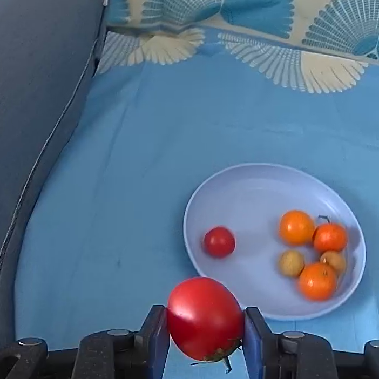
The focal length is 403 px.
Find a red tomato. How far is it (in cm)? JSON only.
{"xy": [205, 324], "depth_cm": 13.0}
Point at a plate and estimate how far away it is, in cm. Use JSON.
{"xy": [250, 193], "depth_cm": 45.5}
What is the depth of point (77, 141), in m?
0.473
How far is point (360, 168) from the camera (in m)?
0.514
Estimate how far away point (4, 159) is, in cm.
33.9
